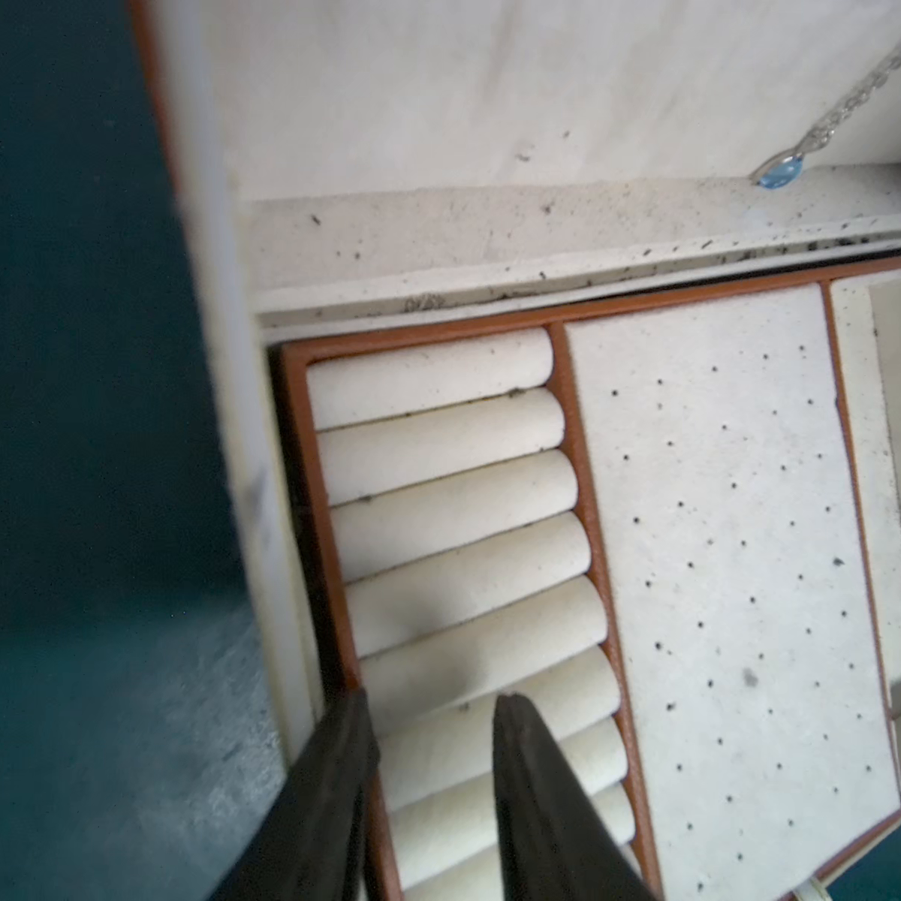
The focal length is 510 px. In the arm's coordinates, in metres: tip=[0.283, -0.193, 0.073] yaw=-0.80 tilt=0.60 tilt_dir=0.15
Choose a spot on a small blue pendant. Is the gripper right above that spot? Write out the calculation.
Small blue pendant: pixel (778, 173)
Where the gripper would land: (431, 715)
Error right in the picture ≈ 0.097 m
Error up in the picture ≈ 0.115 m
Picture right, in the arm's axes = (cos(yaw), sin(yaw)) = (cos(-0.80), sin(-0.80)) = (0.697, -0.717)
Picture up, in the arm's axes = (-sin(yaw), cos(yaw)) = (0.717, 0.697)
Move = error right × picture right + error up × picture up = 0.097 × (0.697, -0.717) + 0.115 × (0.717, 0.697) = (0.150, 0.011) m
Target = tip + move = (0.283, -0.193) + (0.150, 0.011) = (0.433, -0.182) m
Distance to move = √(0.150² + 0.011²) = 0.150 m
Lined up (within 0.02 m)? 0.150 ≥ 0.02, so no
